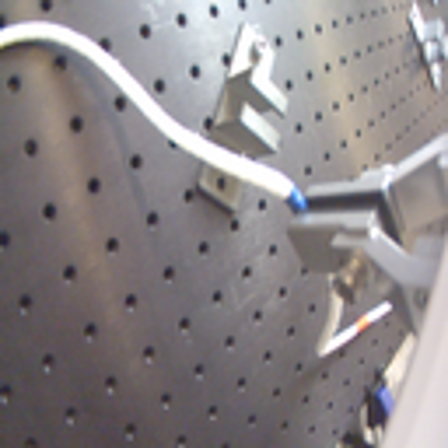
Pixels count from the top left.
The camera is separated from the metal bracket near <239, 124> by 195 mm.
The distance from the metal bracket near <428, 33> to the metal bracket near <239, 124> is 335 mm.
